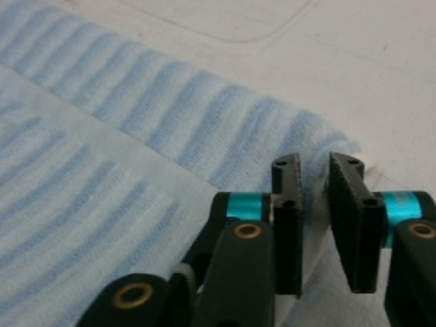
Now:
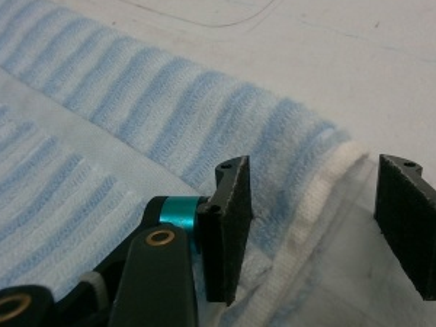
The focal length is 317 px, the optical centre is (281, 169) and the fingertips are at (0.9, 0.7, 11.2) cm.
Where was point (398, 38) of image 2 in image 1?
[405, 60]
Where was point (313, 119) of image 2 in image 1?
[328, 129]
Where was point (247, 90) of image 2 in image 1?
[269, 103]
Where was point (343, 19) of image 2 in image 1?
[354, 40]
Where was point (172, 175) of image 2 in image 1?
[200, 179]
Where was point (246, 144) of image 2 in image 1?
[269, 150]
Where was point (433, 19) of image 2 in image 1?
out of view
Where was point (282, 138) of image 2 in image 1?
[303, 145]
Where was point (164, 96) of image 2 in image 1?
[192, 108]
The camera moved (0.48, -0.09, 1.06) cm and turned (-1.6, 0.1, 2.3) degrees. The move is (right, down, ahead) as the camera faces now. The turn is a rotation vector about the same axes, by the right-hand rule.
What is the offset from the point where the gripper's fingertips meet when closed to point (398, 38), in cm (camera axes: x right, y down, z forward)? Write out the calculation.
In image 1: (405, 60)
Lens distortion: small
Without the rotation = (405, 60) rotated by (1.6, -0.1, -2.3) degrees = (401, 45)
Disparity in y = 45 - 38 = 7 px, too small to triangulate
Estimated depth: about 14.8 cm
Right of the camera = (x - centre x) * depth / focal length = (398 - 281) * 14.8 / 317 = 5.5 cm
Down from the camera = (y - centre y) * depth / focal length = (38 - 169) * 14.8 / 317 = -6.1 cm
Offset = (right, down, depth) - fingertips = (5.5, -6.1, 14.8) - (0.9, 0.7, 11.2) = (4.6, -6.8, 3.6) cm
If I closed now, would that point be between the fingertips? no
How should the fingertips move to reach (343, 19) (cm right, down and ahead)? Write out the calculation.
In image 1: (354, 40)
Lens distortion: small
Without the rotation = (354, 40) rotated by (1.6, -0.1, -2.3) degrees = (349, 27)
Disparity in y = 27 - 19 = 8 px, too small to triangulate
Estimated depth: about 15.9 cm
Right of the camera = (x - centre x) * depth / focal length = (343 - 281) * 15.9 / 317 = 3.1 cm
Down from the camera = (y - centre y) * depth / focal length = (19 - 169) * 15.9 / 317 = -7.5 cm
Offset = (right, down, depth) - fingertips = (3.1, -7.5, 15.9) - (0.9, 0.7, 11.2) = (2.2, -8.2, 4.7) cm
If I closed now, would that point be between the fingertips? no
